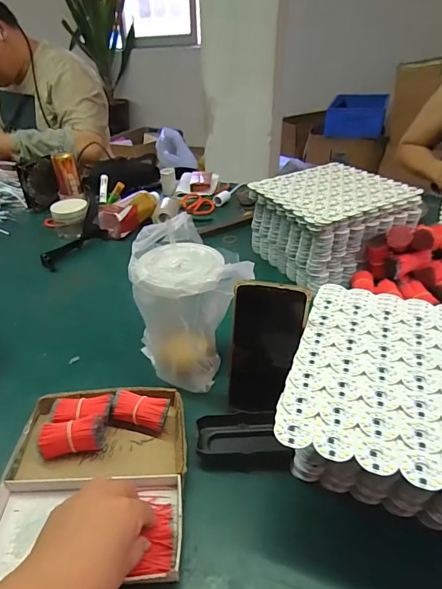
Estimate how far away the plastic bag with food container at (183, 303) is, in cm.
52.0
